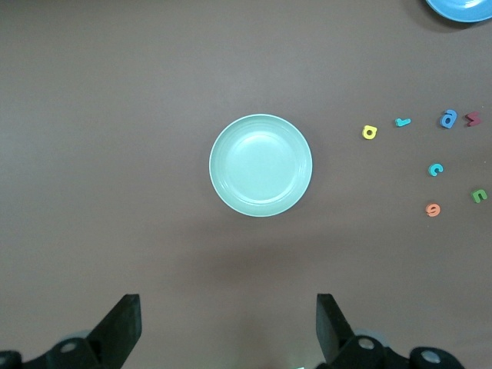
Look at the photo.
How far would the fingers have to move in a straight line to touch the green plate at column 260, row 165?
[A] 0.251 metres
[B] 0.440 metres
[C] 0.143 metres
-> [B]
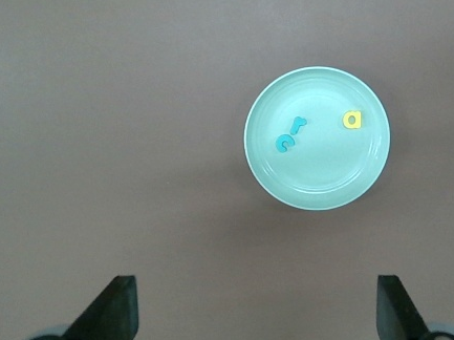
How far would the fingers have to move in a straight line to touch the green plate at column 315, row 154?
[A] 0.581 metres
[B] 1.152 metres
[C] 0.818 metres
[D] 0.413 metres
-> [D]
